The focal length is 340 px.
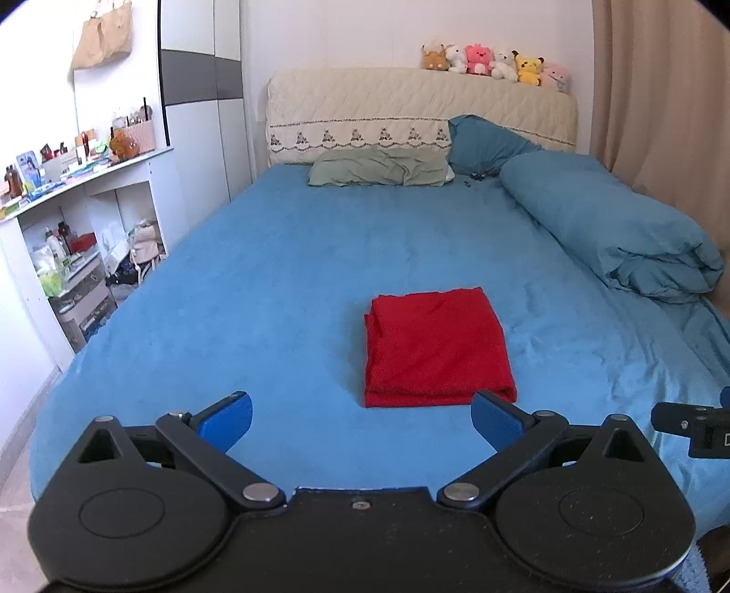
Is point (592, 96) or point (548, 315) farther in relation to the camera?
point (592, 96)

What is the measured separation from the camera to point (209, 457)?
0.230 feet

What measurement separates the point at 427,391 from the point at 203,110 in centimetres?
157.0

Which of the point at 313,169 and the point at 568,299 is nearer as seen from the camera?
the point at 568,299

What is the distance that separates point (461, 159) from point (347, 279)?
1187 mm

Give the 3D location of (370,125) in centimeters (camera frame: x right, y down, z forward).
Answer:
(2.2, -100.9, 158.5)

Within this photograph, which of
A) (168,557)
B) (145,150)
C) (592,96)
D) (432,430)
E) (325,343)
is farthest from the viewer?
(592,96)

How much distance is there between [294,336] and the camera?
0.576 meters

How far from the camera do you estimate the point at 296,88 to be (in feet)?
5.001

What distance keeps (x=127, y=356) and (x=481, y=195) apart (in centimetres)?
132.2

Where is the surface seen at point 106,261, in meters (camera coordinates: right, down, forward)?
(-1.011, -0.215, 1.022)

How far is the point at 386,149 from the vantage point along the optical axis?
1.484 metres

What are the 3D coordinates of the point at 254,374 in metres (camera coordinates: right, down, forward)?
(-0.172, 0.090, 0.499)

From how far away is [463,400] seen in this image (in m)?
0.444

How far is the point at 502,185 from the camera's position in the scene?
1373mm

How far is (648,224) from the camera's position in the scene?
0.604 metres

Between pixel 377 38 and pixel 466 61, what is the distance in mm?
518

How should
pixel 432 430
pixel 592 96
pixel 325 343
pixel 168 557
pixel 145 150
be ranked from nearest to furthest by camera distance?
pixel 168 557 < pixel 432 430 < pixel 325 343 < pixel 145 150 < pixel 592 96

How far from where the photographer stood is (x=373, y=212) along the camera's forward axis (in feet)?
3.581

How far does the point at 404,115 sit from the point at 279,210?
958mm

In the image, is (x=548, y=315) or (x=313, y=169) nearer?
(x=548, y=315)

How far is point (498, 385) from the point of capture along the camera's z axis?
0.441 meters

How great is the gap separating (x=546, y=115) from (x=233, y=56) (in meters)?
1.816
